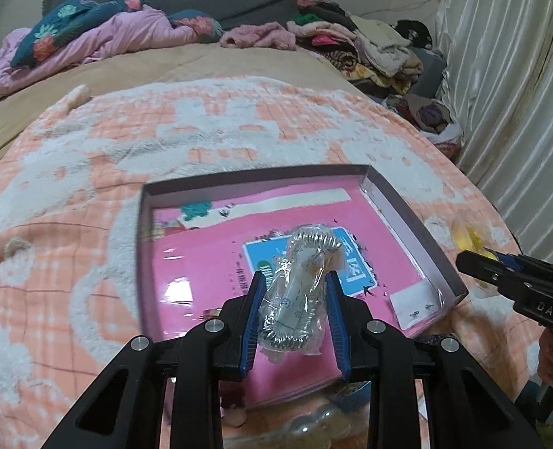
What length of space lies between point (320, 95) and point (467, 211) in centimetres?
47.5

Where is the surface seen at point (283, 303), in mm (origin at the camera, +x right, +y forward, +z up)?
(3, 115, -38)

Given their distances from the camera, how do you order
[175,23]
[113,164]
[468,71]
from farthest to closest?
[468,71]
[175,23]
[113,164]

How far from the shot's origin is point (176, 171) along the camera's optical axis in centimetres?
31.1

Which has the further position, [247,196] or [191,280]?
[247,196]

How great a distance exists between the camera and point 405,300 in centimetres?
22.1

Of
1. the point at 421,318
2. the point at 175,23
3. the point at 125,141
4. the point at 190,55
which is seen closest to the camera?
the point at 421,318

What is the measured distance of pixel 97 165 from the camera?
11.36 inches

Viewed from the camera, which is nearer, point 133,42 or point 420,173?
point 420,173

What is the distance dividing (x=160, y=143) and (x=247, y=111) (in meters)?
0.208

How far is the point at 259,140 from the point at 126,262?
28.6 cm

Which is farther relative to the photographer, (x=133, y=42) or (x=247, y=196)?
(x=133, y=42)

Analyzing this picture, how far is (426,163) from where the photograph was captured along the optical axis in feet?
1.525

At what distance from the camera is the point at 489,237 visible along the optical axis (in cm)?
33.1

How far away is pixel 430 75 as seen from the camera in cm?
131.0

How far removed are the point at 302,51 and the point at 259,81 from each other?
0.842 m

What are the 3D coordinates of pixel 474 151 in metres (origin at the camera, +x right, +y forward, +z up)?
(1.267, 1.179, 0.475)

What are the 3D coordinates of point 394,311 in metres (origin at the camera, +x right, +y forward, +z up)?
(0.116, 0.215, -0.087)

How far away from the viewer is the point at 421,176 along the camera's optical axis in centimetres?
42.3

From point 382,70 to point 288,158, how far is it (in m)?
1.448

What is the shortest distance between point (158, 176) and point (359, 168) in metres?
0.277

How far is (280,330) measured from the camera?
0.108 meters

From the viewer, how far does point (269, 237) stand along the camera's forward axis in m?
0.259
